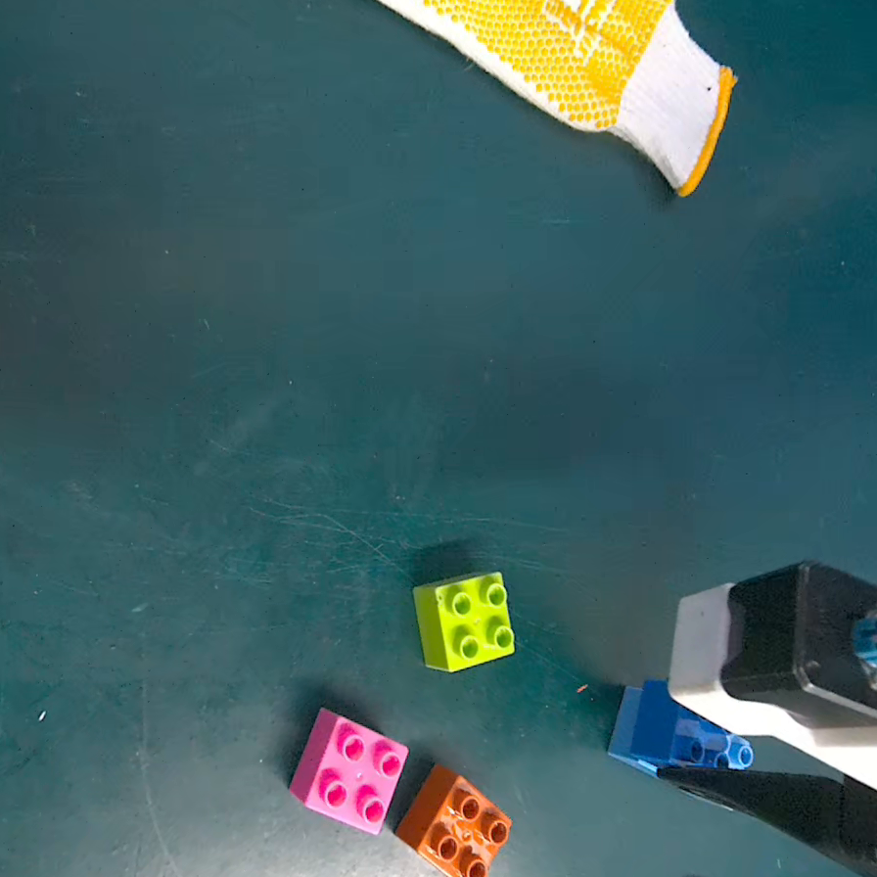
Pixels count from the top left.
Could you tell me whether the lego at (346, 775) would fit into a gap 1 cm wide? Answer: Nope
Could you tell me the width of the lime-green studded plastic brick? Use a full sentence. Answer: Edge to edge, the lime-green studded plastic brick spans 3.6 cm.
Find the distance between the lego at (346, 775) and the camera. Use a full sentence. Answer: Judging by eye, the lego at (346, 775) is 23.4 cm from the camera.
